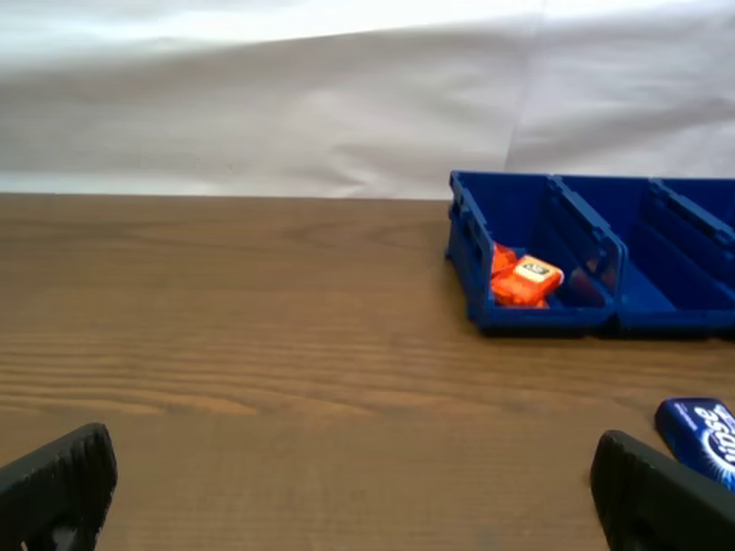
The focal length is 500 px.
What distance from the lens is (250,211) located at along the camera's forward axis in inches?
22.83

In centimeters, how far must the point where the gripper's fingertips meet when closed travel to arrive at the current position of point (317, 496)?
19.7

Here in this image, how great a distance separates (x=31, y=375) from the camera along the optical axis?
33.5 cm

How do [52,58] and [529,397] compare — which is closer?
[529,397]

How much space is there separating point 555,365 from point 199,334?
10.76 inches

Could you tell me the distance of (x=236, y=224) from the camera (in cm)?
55.1

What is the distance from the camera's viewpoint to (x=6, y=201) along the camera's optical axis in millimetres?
571

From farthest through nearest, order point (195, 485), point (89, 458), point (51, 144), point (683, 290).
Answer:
1. point (51, 144)
2. point (683, 290)
3. point (195, 485)
4. point (89, 458)

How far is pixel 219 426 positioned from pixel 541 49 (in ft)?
1.624

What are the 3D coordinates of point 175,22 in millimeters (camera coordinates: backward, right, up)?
(-505, -201, 264)

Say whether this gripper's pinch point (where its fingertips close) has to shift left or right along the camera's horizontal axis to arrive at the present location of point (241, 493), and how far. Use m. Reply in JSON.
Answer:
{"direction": "left", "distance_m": 0.066}

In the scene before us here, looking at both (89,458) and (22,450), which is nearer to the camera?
(89,458)

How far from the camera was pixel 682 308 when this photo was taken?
17.10 inches

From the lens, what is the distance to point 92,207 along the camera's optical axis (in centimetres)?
56.7

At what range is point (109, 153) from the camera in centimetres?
57.6

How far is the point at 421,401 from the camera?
0.338 metres

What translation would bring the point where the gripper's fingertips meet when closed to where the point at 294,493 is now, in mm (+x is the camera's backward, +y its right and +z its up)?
(-177, -36, -85)

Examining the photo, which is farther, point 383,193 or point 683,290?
point 383,193

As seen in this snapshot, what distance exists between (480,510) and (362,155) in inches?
16.85

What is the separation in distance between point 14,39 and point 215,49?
213 mm

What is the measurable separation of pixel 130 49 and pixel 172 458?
0.440 meters

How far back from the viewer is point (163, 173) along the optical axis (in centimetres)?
59.4

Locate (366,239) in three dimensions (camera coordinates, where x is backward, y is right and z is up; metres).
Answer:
(-0.534, -0.002, 0.039)

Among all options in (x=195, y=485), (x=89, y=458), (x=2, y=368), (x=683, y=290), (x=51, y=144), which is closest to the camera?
(x=89, y=458)

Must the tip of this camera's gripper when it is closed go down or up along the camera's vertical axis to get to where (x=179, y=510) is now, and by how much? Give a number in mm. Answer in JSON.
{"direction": "down", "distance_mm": 90}

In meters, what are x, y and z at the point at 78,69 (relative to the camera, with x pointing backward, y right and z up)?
(-0.523, -0.315, 0.225)

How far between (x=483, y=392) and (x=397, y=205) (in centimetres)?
31.6
